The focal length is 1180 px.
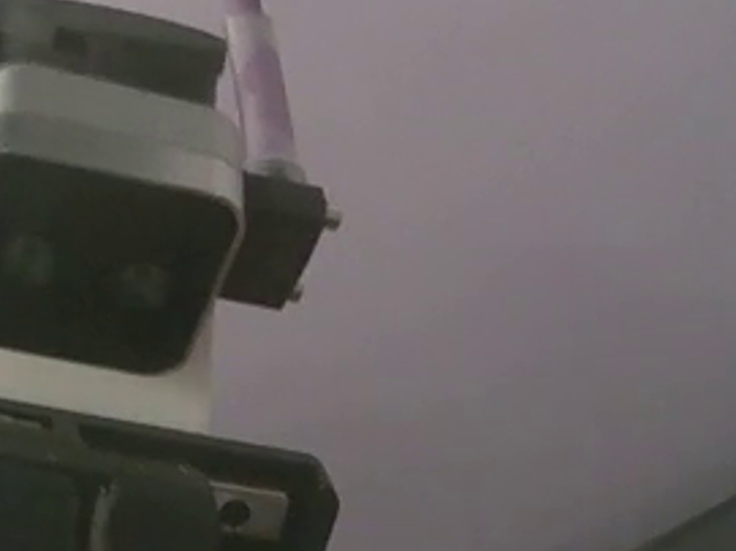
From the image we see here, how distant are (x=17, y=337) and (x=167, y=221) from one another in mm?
36

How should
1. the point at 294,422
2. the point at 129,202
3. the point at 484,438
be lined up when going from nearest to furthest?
the point at 129,202 → the point at 294,422 → the point at 484,438

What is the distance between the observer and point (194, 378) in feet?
0.71

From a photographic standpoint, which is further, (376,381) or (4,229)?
(376,381)

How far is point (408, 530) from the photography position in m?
0.76

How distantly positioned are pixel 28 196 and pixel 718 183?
0.69m

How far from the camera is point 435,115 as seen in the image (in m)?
0.72

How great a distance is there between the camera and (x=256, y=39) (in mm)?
234

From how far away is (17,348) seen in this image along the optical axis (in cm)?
19.1

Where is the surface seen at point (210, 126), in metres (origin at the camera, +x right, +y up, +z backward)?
(-0.026, 0.024, -0.187)

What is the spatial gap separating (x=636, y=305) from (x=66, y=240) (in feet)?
2.15

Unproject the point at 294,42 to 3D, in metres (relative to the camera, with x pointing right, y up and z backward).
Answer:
(-0.044, 0.132, -0.679)

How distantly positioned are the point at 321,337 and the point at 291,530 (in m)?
0.49

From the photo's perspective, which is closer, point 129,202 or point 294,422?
point 129,202

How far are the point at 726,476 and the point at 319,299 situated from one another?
12.96 inches

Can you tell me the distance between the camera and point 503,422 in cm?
77.0

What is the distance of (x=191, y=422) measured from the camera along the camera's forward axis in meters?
0.23

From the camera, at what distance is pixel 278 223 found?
0.20m

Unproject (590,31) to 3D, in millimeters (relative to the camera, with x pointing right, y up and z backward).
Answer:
(132, 148, -748)

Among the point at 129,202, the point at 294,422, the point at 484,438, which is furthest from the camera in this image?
the point at 484,438

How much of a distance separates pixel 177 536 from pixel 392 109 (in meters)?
0.54

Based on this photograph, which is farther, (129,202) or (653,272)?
(653,272)

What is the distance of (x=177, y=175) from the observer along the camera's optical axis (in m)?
0.17
